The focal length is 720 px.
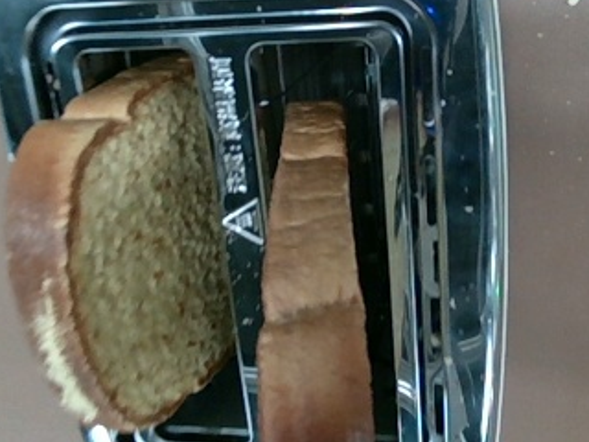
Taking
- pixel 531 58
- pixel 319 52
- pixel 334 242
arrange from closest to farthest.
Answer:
pixel 334 242 → pixel 319 52 → pixel 531 58

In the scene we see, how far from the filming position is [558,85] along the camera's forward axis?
0.353 metres

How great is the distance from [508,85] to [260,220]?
7.81 inches

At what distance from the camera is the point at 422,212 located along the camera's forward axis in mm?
203

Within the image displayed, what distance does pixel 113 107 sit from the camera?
207 millimetres

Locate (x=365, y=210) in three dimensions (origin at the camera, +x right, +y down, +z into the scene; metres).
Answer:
(0.022, -0.003, 0.214)

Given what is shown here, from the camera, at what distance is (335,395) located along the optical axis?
0.416 feet

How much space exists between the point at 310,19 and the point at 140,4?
0.156ft

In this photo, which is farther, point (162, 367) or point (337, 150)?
point (162, 367)

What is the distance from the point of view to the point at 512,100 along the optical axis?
0.361 m

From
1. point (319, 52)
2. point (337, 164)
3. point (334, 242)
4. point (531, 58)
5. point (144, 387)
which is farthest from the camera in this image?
point (531, 58)

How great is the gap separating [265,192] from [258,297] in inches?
1.40

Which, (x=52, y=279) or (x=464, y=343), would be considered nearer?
(x=52, y=279)

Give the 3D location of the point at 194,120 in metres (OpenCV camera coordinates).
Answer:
(-0.032, -0.033, 0.237)

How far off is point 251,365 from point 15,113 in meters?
0.109

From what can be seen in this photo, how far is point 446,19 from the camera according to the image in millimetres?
181

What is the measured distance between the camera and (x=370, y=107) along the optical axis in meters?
0.200

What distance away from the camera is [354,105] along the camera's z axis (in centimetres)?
20.6

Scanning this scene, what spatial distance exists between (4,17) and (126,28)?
0.122 feet

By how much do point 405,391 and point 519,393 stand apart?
0.231 metres

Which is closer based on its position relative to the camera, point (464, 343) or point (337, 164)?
point (337, 164)

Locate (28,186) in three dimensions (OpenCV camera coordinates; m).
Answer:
(-0.068, -0.009, 0.190)

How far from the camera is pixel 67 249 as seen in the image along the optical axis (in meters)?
0.188
